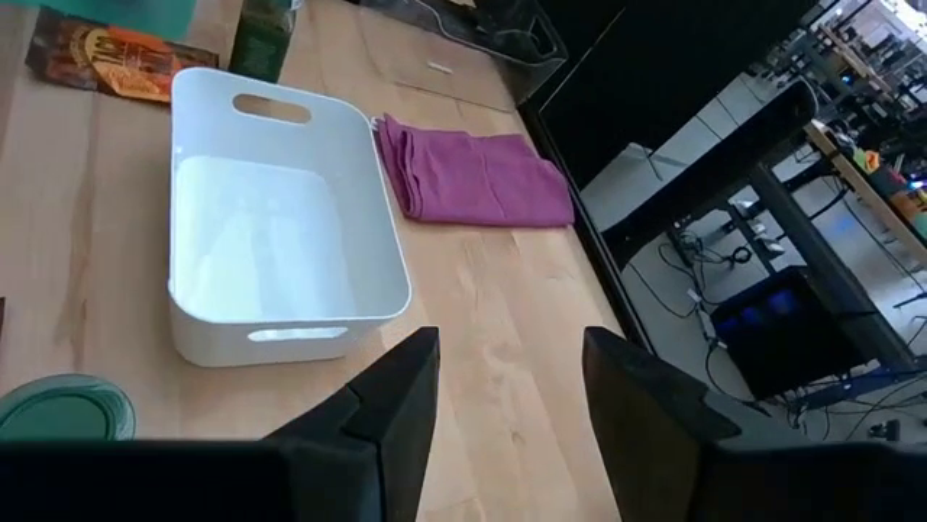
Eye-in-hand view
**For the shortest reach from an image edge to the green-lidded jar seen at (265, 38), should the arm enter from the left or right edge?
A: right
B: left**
B

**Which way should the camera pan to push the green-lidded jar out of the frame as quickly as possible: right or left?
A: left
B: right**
B

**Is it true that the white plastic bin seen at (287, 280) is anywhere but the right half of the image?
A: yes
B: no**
A

